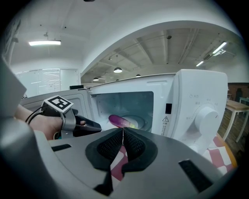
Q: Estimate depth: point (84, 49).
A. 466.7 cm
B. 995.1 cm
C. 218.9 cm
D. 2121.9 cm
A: C. 218.9 cm
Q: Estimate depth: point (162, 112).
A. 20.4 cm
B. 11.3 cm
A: B. 11.3 cm
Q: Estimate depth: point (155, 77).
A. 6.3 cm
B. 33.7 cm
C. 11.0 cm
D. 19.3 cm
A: C. 11.0 cm
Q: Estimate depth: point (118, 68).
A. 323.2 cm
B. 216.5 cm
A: A. 323.2 cm
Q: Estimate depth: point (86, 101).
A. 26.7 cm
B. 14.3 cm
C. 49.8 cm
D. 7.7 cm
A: A. 26.7 cm
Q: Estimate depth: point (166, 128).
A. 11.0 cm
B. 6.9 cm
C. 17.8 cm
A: A. 11.0 cm
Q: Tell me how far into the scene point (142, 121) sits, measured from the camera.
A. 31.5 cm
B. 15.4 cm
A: A. 31.5 cm
